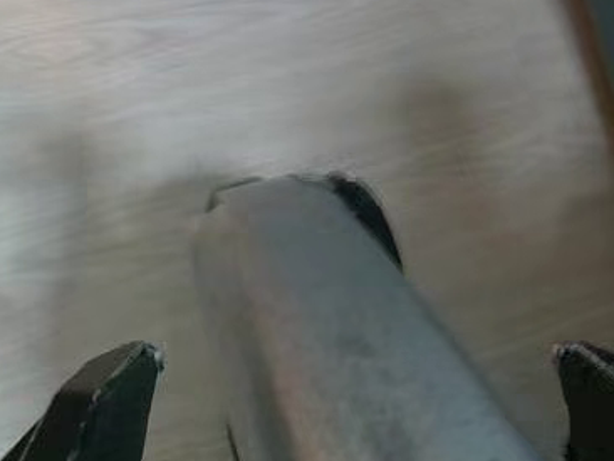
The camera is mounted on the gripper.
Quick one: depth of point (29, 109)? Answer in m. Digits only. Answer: 0.547
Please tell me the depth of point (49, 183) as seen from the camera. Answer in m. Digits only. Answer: 0.536
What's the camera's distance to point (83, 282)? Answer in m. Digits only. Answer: 0.518
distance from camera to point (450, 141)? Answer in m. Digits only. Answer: 0.610
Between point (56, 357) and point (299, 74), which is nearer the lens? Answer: point (56, 357)
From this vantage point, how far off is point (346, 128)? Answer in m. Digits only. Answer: 0.590
